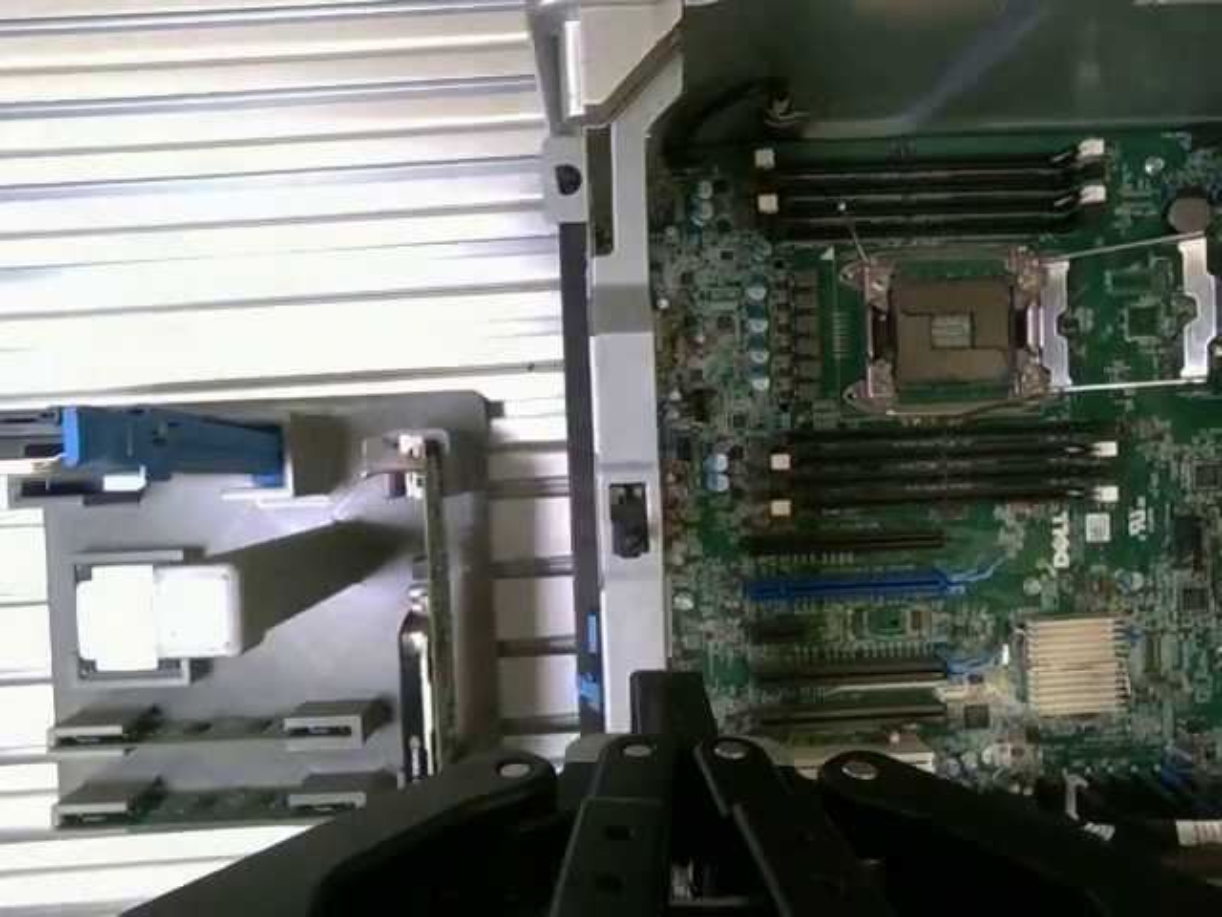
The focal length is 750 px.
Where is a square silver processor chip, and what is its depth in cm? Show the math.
Pixel: (951, 325)
Endpoints: (894, 331), (1012, 331)
Size in pixels = 1012 - 894 = 118 px
True size ~ 5.6 cm
Depth = focal length * true size / size in pixels = 750 * 5.6 / 118 = 35.6 cm
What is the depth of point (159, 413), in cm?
24.0
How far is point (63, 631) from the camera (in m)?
0.36
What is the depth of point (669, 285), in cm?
35.0
